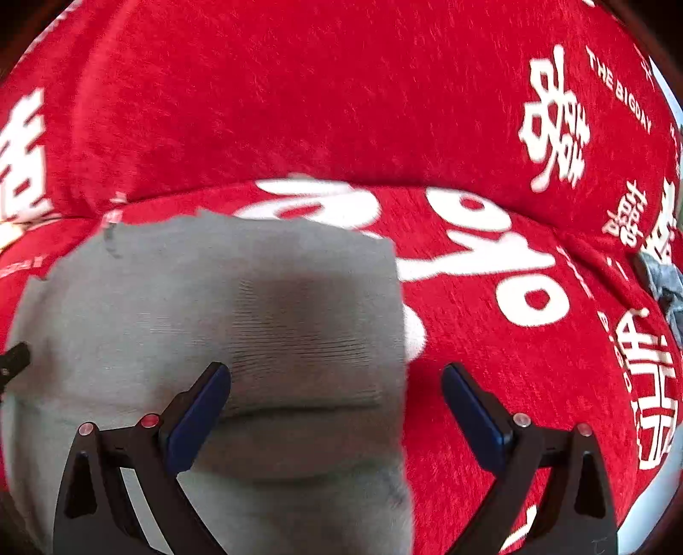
Which is more close to camera, the spot at pixel (322, 378) or the spot at pixel (390, 86)? -> spot at pixel (322, 378)
Nearer to camera: the spot at pixel (250, 92), or the spot at pixel (306, 173)? -> spot at pixel (250, 92)
In this picture, how far from the camera is the spot at pixel (496, 193)? (in m) Roughly is fine. -> 0.27
Could you estimate how far the spot at pixel (412, 105) is from the camera? (in m) Roughly is fine. -> 0.19
From where this photo was taken, how far away is the spot at pixel (488, 294)? (in m) Roughly is fine. -> 0.20
Tell me how far it is between the spot at pixel (488, 294) and the spot at pixel (390, 86). (in m) Roughly is fine. -> 0.20
